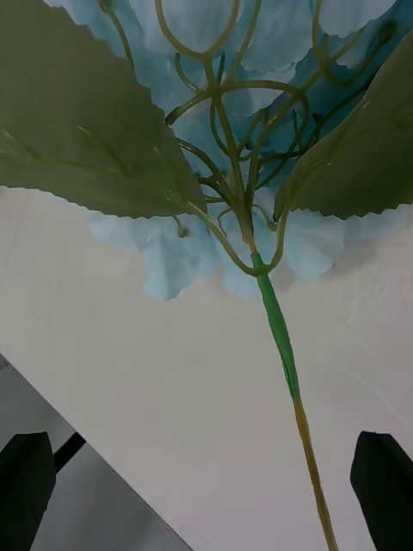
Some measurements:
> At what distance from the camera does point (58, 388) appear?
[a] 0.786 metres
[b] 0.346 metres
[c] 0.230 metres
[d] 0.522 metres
b
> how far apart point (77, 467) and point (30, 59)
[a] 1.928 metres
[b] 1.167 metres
a
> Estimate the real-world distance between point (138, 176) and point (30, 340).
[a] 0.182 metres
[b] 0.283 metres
b
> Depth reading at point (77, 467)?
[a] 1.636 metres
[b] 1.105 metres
a
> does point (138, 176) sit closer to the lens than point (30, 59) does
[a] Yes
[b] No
b
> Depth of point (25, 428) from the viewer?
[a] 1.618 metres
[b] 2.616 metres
a
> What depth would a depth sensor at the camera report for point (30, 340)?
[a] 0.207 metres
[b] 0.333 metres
b
